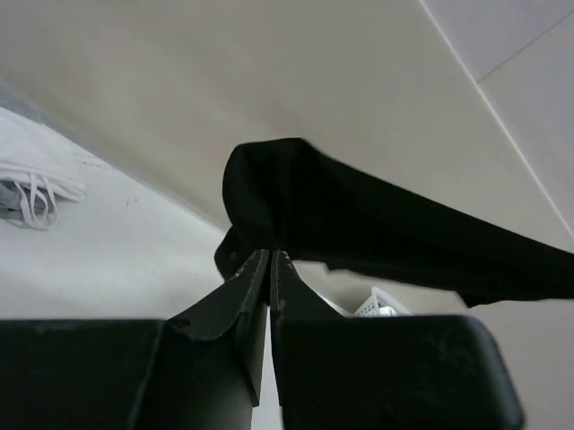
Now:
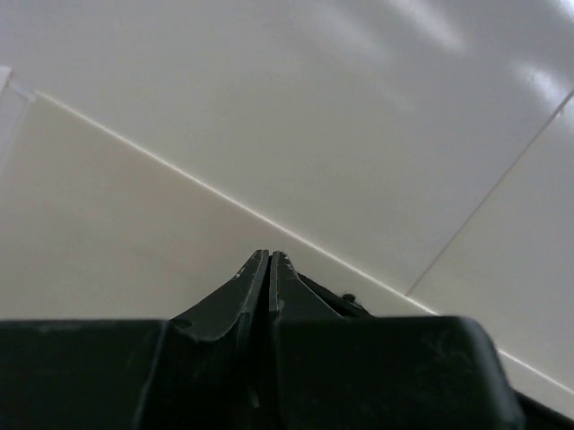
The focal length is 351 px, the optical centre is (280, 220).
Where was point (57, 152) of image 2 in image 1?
out of view
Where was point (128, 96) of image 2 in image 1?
out of view
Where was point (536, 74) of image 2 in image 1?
out of view
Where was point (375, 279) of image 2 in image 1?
[458, 52]
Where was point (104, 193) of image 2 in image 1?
out of view
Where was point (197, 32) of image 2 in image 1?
out of view
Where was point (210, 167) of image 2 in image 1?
out of view
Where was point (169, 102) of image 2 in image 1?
out of view
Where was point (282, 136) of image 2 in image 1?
out of view
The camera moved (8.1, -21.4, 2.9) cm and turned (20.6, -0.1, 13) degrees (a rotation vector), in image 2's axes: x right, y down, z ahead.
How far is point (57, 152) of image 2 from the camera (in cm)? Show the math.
In image 1: out of view, so can't triangulate
Estimated depth ≈ 45.8 cm
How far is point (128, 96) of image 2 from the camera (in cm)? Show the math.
In image 1: out of view, so can't triangulate
Estimated depth ≈ 44.8 cm
